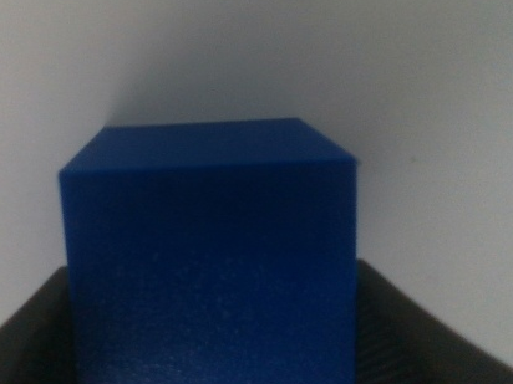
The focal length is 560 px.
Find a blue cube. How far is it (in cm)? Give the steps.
Position in the image: (211, 204)
Endpoints: (67, 255), (355, 255)
Span in the image = 355 - 67 = 288 px
Real span: about 5.0 cm
Depth = focal length * real span / span in the image = 560 * 5.0 / 288 = 9.7 cm
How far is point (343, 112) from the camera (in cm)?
14.6
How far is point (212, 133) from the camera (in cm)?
12.8
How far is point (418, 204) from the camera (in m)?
0.15
